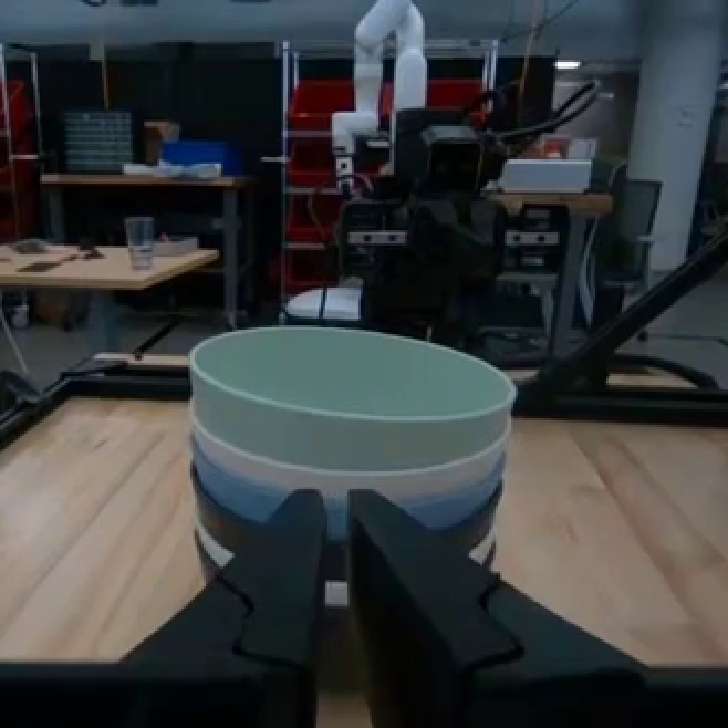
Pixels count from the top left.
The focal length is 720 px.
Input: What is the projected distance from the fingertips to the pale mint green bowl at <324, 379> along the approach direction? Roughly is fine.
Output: The pale mint green bowl at <324, 379>: 289 millimetres.
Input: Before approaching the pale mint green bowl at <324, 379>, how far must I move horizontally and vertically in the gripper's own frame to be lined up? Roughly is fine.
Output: Move 13 millimetres to the right and 69 millimetres down.
